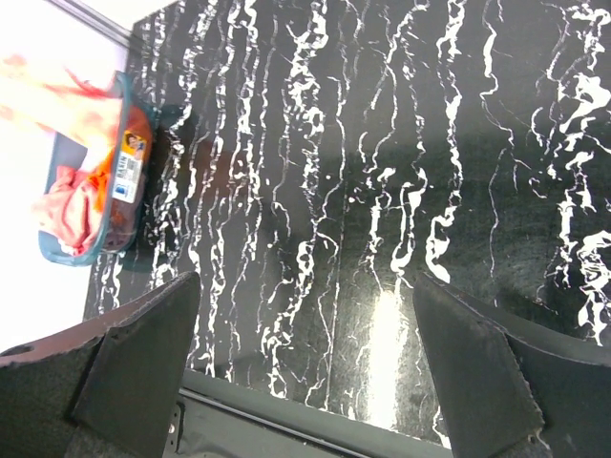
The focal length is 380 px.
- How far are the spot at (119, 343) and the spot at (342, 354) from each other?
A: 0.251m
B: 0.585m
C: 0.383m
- C
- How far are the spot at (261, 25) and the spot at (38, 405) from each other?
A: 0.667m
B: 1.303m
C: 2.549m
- A
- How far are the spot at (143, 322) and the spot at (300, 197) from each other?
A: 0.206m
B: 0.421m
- B
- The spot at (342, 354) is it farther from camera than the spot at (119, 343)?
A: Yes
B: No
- A
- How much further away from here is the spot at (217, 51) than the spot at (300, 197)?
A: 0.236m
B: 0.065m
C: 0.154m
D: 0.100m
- C
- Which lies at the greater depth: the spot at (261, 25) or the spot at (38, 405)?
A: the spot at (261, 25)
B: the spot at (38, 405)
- A
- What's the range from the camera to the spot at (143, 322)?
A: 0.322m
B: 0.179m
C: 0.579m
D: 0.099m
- D
